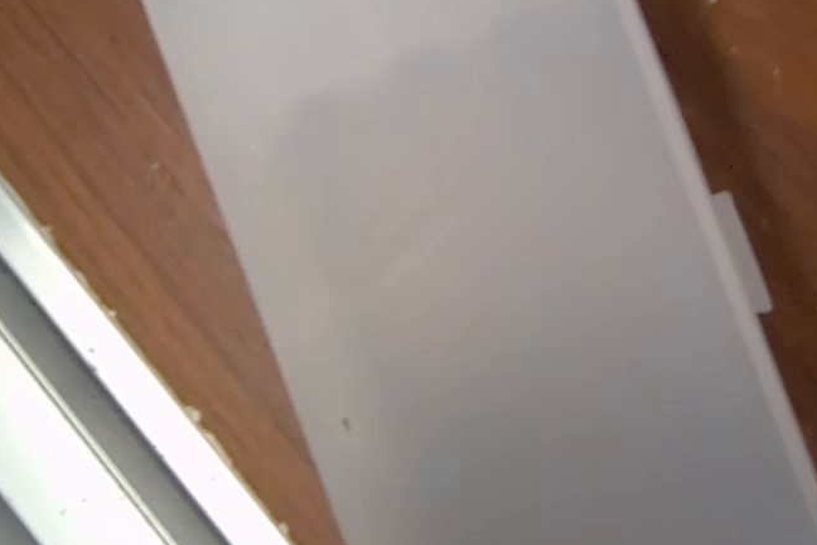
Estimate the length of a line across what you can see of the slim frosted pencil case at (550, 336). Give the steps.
True size ~ 7.6 cm
Opposite edges: (301, 430), (736, 267)
Apparent size = sqrt((736 - 301)**2 + (430 - 267)**2) = 465 px
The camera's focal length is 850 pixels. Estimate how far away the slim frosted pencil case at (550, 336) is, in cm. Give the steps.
Distance from the camera = focal length * true size / apparent size = 850 * 7.6 / 465 = 13.9 cm
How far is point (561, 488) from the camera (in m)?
0.137
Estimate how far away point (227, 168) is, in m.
0.144
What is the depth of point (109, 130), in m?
0.160
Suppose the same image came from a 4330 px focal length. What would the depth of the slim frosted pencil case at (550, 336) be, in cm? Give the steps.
Distance from the camera = focal length * true size / apparent size = 4330 * 7.6 / 465 = 70.8 cm
